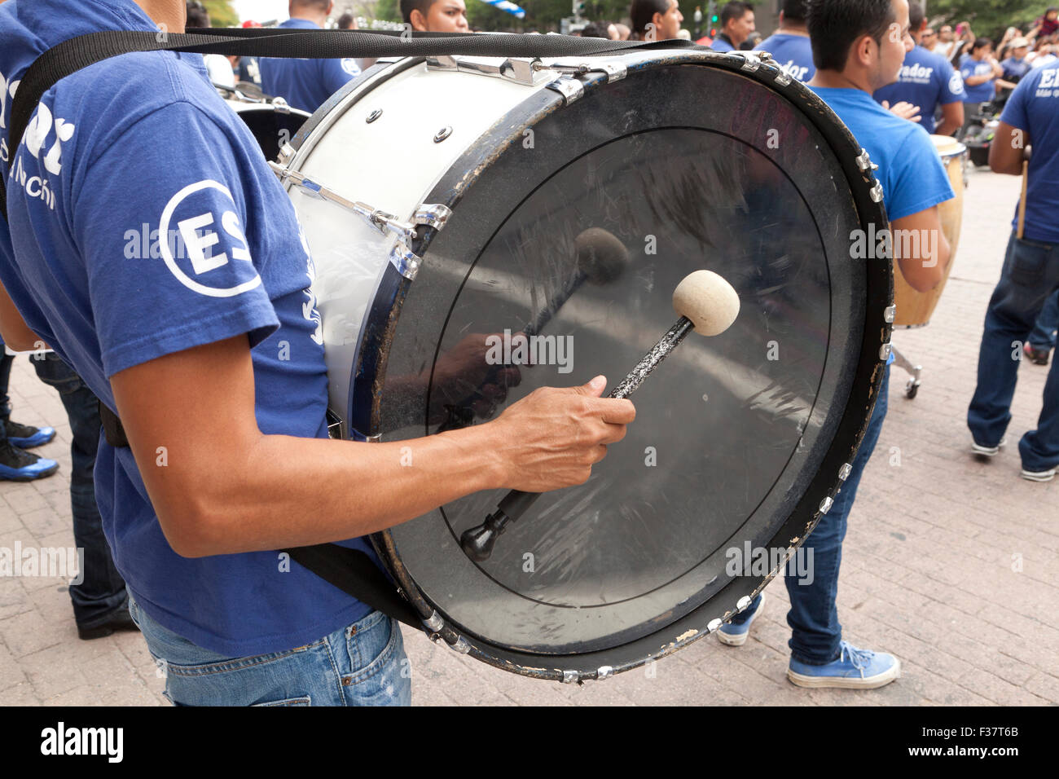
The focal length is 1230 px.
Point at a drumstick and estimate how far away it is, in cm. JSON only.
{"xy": [695, 314], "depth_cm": 121.9}
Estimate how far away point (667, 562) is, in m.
1.38
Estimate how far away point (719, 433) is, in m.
1.38
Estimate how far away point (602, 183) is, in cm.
117.9
